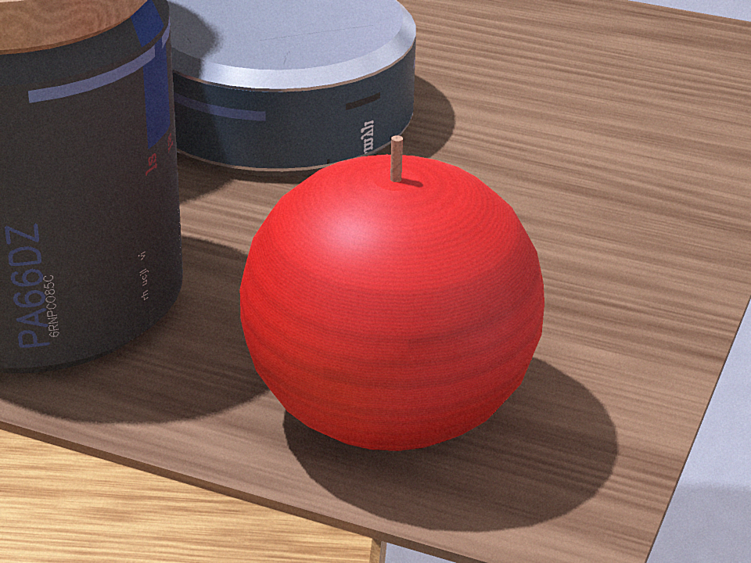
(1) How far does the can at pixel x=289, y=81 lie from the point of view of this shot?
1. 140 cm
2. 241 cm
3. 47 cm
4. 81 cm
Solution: 3
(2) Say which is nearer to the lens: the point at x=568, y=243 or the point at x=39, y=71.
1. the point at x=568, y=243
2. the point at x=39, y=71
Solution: 2
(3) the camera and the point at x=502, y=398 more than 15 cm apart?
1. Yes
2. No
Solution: 1
